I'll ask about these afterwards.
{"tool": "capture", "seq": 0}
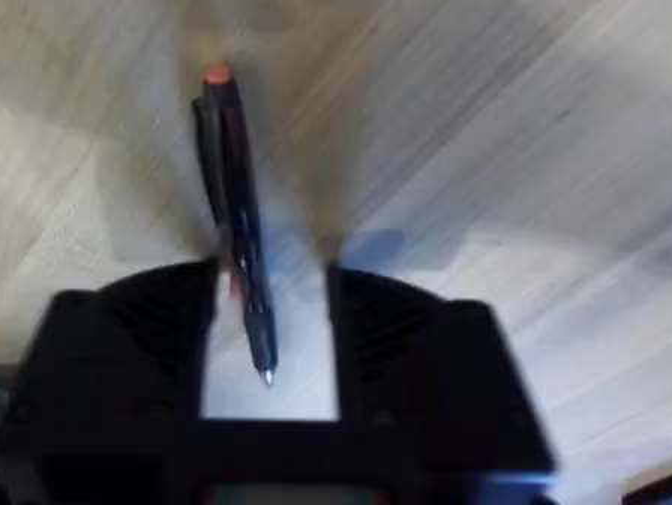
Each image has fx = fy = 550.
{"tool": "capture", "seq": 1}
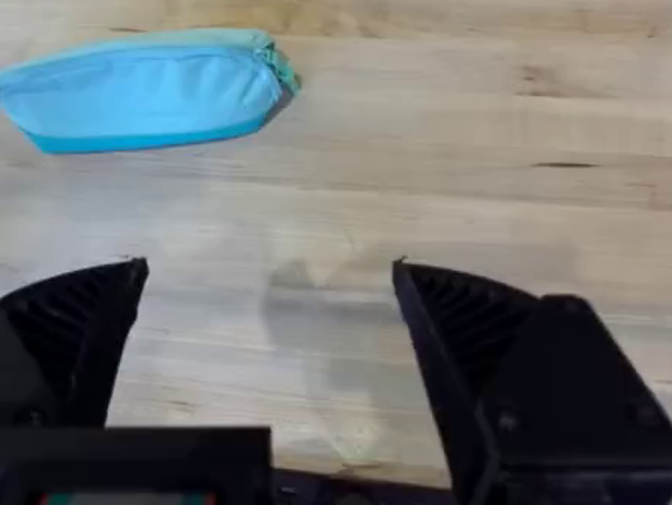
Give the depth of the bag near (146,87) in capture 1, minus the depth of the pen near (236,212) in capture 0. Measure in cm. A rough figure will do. 26 centimetres
